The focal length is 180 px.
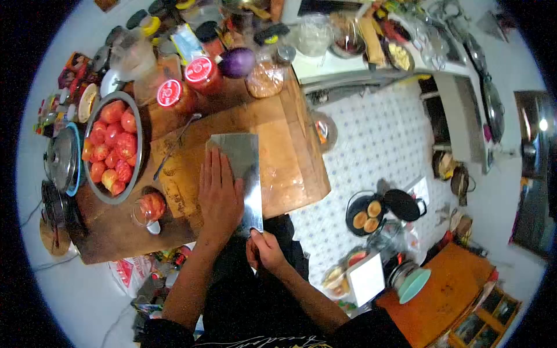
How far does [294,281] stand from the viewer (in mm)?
359

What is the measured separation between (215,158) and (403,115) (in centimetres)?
151.5

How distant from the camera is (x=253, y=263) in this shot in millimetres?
357

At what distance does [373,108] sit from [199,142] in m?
1.258

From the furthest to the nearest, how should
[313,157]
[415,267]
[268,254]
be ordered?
[415,267], [313,157], [268,254]

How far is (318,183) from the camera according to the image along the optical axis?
51.2 cm

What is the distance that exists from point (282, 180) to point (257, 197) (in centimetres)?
12.2

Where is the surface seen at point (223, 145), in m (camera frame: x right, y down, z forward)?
(-0.128, -0.064, 0.329)

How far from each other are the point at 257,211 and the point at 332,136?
80.7 centimetres

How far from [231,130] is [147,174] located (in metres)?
0.299

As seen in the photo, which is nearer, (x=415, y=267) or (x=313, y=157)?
(x=313, y=157)

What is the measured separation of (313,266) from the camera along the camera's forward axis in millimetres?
1316

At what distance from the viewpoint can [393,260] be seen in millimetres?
1197

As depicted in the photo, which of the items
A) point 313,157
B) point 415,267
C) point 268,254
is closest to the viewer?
point 268,254

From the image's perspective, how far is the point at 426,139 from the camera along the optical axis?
128.5 centimetres

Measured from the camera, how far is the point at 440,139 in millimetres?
1283

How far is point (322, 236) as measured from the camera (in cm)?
127.5

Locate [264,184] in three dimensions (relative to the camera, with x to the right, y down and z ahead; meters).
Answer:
(-0.065, 0.017, 0.464)

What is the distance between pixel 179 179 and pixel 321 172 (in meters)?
0.404

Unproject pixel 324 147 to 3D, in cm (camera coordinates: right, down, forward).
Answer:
(20.8, -17.9, 103.2)

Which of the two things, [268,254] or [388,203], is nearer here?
[268,254]

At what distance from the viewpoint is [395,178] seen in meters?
1.281
